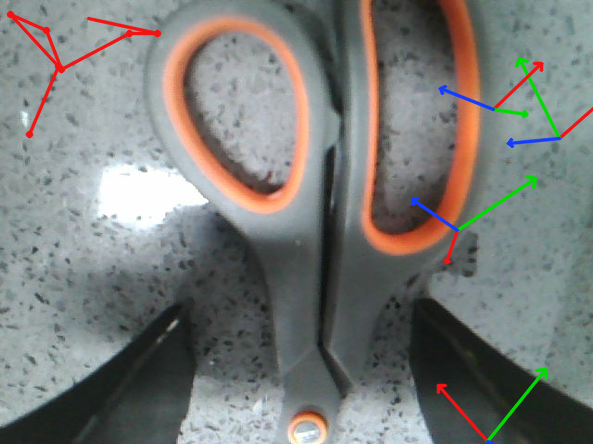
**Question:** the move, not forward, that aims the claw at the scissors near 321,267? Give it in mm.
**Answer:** 5 millimeters to the right / 18 millimeters up

